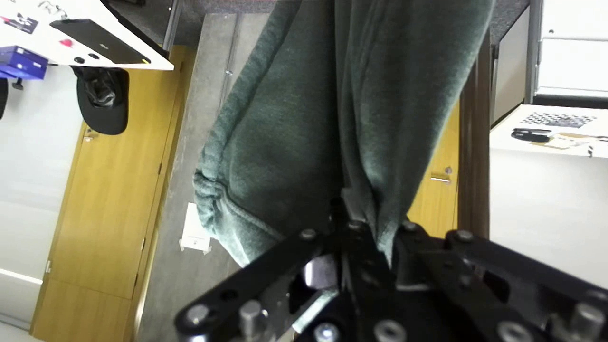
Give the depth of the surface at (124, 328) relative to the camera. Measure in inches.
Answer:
106.6 inches
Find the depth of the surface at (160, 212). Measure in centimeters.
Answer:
282.2 centimeters
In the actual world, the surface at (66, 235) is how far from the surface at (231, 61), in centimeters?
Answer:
224.7 centimeters
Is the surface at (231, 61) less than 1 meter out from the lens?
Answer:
no
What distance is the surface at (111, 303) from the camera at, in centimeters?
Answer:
277.1 centimeters
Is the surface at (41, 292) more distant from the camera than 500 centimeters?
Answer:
no
